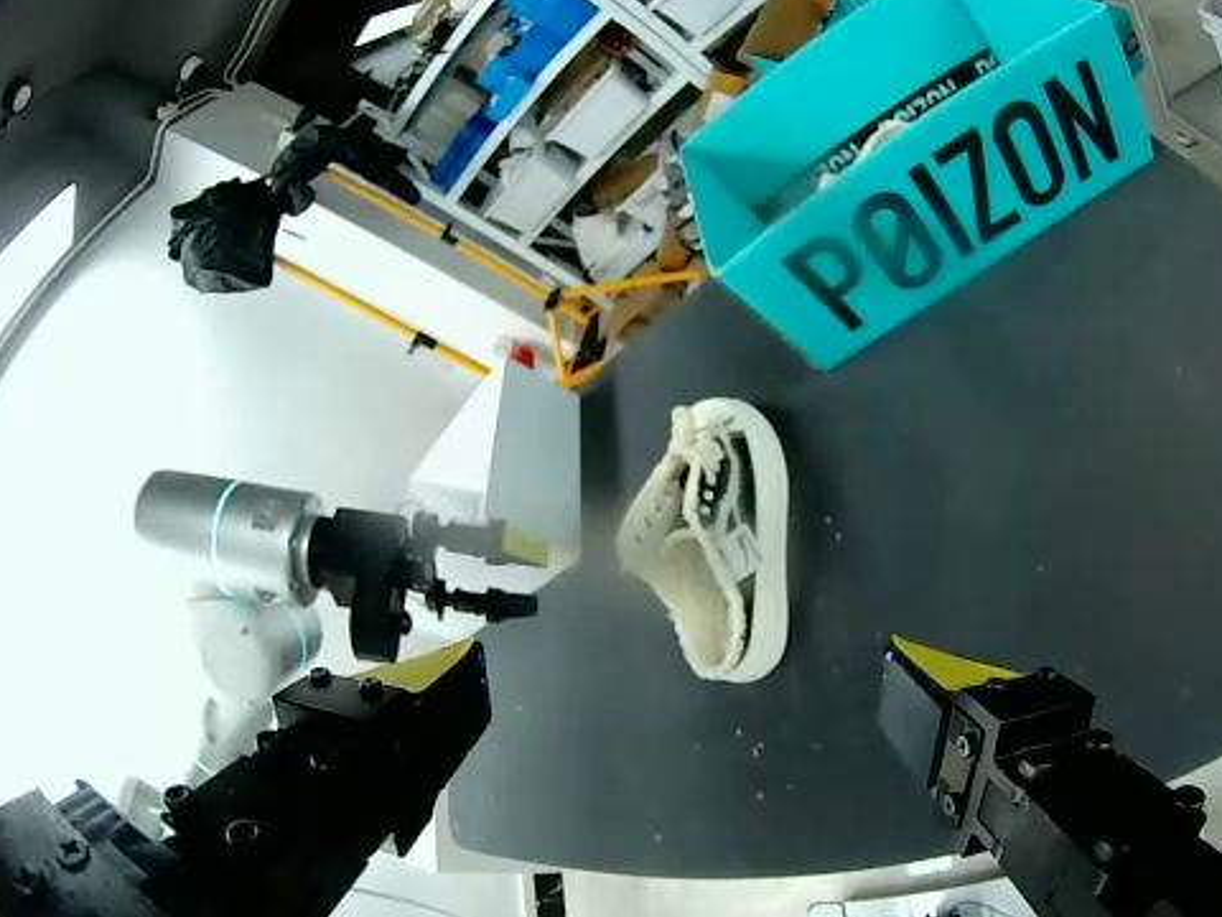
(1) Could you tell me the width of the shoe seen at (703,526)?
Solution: roughly 13.7 cm
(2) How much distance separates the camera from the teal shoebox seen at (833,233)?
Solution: Depth: 36.2 cm.
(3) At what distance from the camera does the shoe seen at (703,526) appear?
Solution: Somewhere near 39.3 cm.
